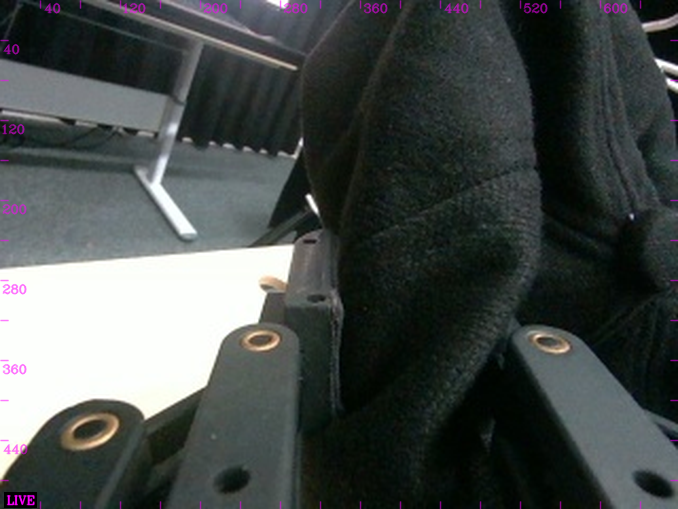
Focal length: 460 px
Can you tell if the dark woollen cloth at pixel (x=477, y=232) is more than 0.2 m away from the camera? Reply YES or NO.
NO
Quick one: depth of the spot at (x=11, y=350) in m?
0.377 m
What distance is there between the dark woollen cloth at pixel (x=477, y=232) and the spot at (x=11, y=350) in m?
0.430 m
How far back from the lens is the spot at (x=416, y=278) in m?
0.078 m
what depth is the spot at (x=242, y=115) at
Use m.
2.493 m
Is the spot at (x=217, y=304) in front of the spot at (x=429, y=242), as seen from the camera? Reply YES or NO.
NO
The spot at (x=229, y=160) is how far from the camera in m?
2.546 m
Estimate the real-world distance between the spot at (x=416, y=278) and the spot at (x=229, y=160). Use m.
2.598 m
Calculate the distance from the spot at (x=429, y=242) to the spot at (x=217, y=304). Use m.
0.501 m
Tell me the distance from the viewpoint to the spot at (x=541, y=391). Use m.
0.062 m
